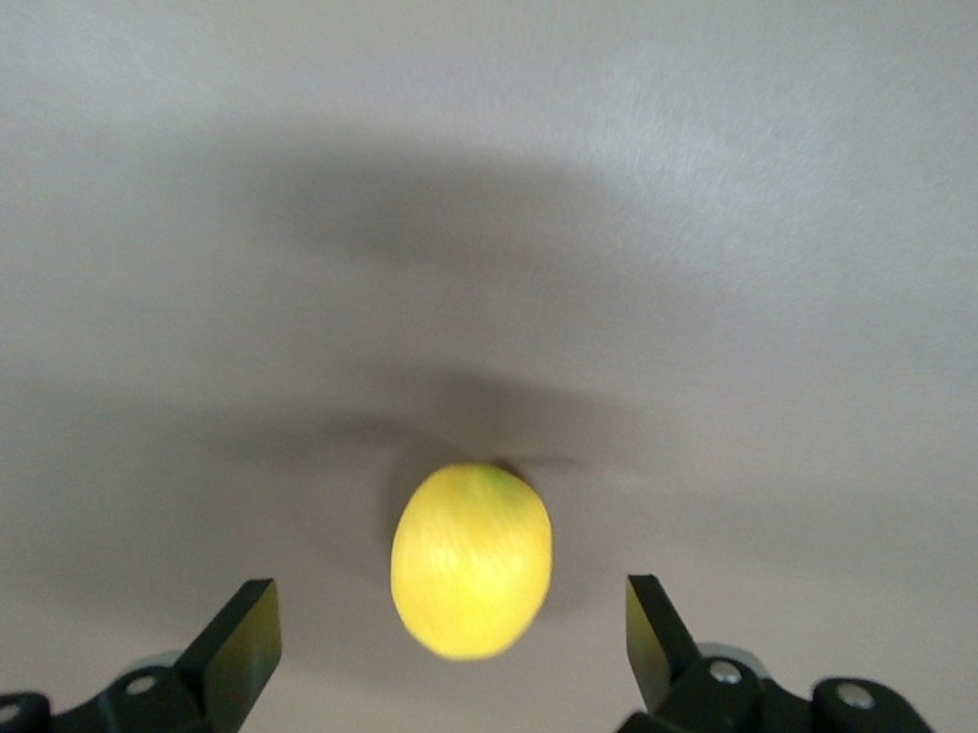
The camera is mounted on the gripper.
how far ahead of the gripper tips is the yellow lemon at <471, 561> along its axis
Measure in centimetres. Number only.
3.1
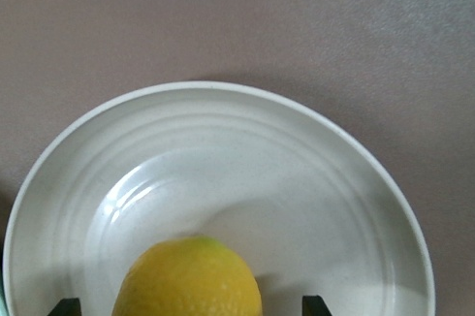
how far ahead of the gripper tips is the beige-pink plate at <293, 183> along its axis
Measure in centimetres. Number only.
1.5
